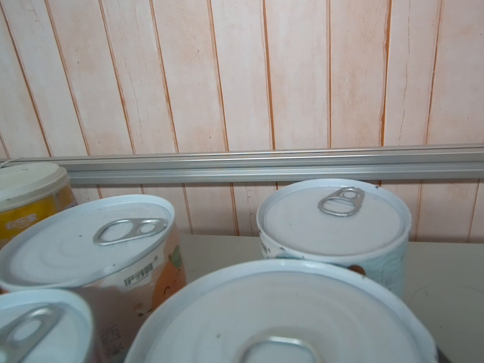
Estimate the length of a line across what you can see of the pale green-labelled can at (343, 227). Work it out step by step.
Actual size ~ 7.3 cm
Edge pixels: (262, 204), (406, 246)
Size in the image = sqrt((406 - 262)**2 + (246 - 204)**2) = 150 px
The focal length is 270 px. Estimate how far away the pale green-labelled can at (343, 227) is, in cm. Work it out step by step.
Depth = focal length * actual size / size in the image = 270 * 7.3 / 150 = 13.1 cm
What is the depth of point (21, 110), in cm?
40.2
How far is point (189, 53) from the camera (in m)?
0.348
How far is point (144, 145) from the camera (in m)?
0.394
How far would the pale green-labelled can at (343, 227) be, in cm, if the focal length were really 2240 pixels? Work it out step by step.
Depth = focal length * actual size / size in the image = 2240 * 7.3 / 150 = 109.0 cm
